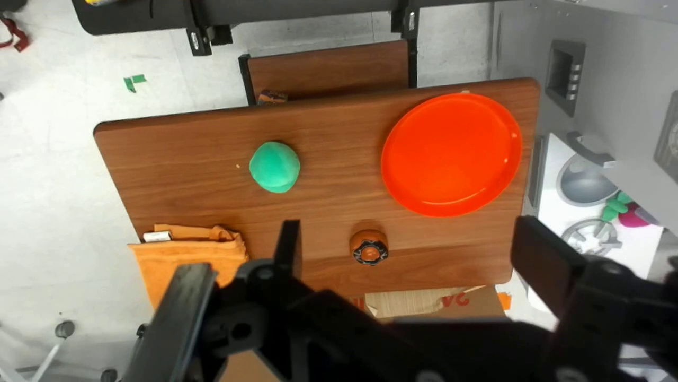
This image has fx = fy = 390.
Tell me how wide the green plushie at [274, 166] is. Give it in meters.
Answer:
About 0.066 meters.
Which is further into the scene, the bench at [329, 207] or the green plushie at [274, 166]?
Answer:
The bench.
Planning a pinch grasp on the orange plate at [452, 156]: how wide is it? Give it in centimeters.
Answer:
About 18.7 centimeters.
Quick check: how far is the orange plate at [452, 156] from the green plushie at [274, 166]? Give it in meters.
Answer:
About 0.243 meters.
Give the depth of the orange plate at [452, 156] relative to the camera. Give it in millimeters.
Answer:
About 536 millimeters.
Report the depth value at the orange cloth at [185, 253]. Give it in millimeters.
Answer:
About 608 millimeters.
